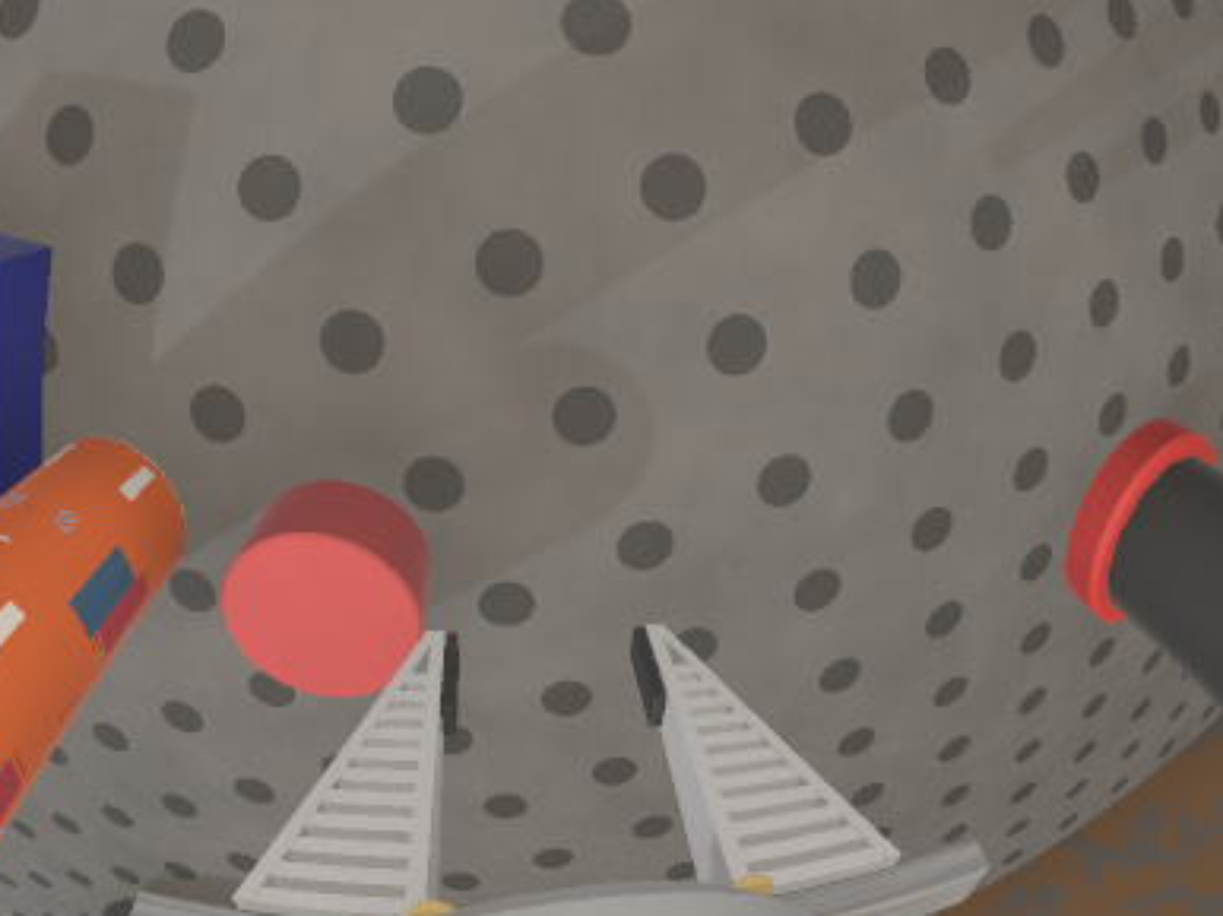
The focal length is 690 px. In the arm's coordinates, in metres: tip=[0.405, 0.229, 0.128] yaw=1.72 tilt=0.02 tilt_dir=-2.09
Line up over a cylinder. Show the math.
Cylinder: pixel (331, 591)
Going straight down, the gripper lands at: (530, 479)
Offset right in the picture: about -0.052 m
Offset up in the picture: about -0.017 m
Picture right, in the arm's axes = (cos(yaw), sin(yaw)) = (cos(1.72), sin(1.72)) = (-0.149, 0.989)
Picture up, in the arm's axes = (-sin(yaw), cos(yaw)) = (-0.989, -0.149)
Move = offset right * picture right + offset up * picture up = -0.052 * (-0.149, 0.989) + (-0.017) * (-0.989, -0.149) = (0.025, -0.049) m
Goal = tip + move = (0.405, 0.229) + (0.025, -0.049) = (0.430, 0.180) m
Distance to move = sqrt(0.025^2 + (-0.049)^2) = 0.055 m
Lined up already (within 0.02 m)? 0.055 >= 0.02, so no
